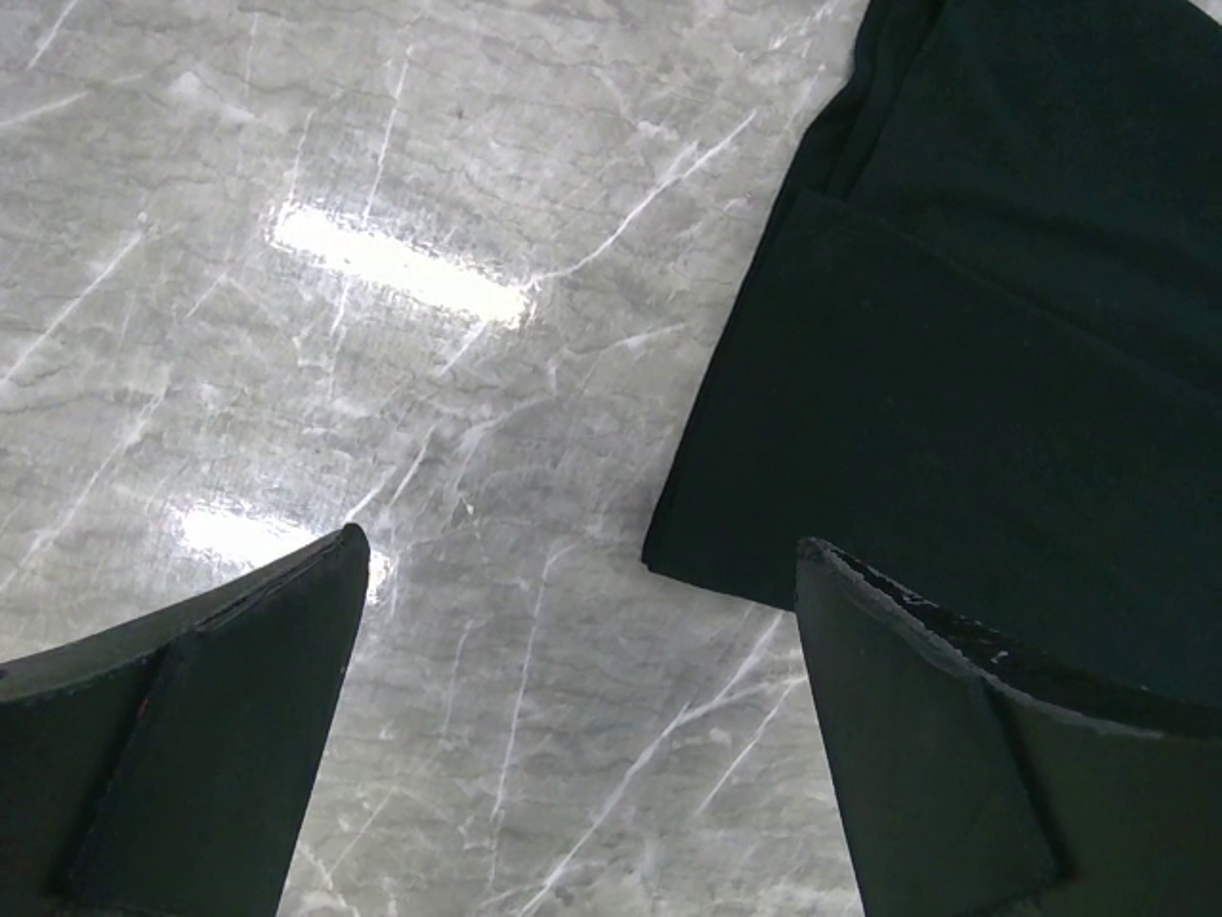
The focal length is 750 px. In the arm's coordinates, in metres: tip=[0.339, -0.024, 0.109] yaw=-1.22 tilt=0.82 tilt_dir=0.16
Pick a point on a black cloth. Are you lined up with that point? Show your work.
Black cloth: at (961, 386)
Where the gripper would land if it went straight down: (532, 493)
Error right in the image ≈ 0.152 m
Error up in the image ≈ 0.037 m
Image right, in the arm's axes = (cos(yaw), sin(yaw)) = (cos(-1.22), sin(-1.22)) = (0.344, -0.939)
Image up, in the arm's axes = (-sin(yaw), cos(yaw)) = (0.939, 0.344)
Move = error right × image right + error up × image up = 0.152 × (0.344, -0.939) + 0.037 × (0.939, 0.344) = (0.087, -0.130) m
New position = tip + move = (0.339, -0.024) + (0.087, -0.130) = (0.426, -0.154) m
Distance to move = √(0.087² + (-0.130)²) = 0.156 m
Lined up (within 0.02 m)? 0.156 ≥ 0.02, so no
